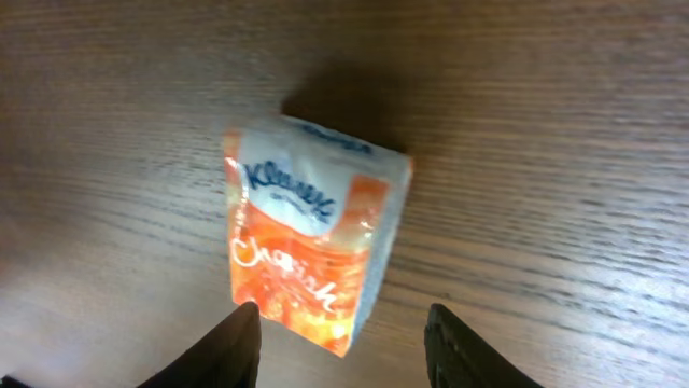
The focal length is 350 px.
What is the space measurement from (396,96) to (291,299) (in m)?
0.07

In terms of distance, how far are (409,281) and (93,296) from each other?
238 millimetres

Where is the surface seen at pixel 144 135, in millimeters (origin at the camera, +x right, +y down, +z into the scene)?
(-85, -25, 150)

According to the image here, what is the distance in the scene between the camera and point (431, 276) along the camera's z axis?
0.13 metres

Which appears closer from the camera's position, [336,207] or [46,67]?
[336,207]

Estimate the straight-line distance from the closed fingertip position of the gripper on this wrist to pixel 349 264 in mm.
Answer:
15

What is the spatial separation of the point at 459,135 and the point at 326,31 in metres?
0.05

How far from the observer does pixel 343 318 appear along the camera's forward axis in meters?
0.11

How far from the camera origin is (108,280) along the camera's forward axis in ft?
0.75

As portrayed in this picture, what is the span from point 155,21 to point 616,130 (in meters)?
0.14

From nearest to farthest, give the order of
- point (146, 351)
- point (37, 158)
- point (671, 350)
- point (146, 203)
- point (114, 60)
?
point (671, 350) → point (114, 60) → point (146, 203) → point (37, 158) → point (146, 351)

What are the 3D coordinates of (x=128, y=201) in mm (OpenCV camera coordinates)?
(-109, 4, 177)

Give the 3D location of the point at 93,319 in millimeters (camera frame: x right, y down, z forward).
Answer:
(-192, 98, 267)

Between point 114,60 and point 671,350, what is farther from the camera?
point 114,60

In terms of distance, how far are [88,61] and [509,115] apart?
0.16m

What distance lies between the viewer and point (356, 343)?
0.16m

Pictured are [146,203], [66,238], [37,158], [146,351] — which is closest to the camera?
[146,203]

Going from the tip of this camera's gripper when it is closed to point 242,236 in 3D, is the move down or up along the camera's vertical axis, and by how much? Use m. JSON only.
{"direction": "up", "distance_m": 0.021}

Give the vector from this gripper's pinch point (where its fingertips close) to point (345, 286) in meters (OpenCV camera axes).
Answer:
(0.001, -0.007, 0.010)

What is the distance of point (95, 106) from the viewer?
0.506 ft

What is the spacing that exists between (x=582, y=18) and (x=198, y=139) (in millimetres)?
129

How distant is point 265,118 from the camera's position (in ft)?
0.40

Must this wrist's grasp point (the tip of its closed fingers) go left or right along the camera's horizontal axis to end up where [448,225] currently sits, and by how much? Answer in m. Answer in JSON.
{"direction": "right", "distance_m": 0.035}

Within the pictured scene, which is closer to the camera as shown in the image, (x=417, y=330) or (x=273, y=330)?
(x=417, y=330)

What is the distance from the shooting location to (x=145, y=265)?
200 mm

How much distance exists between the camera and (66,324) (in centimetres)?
29.4

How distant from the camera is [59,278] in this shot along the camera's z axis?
0.26m
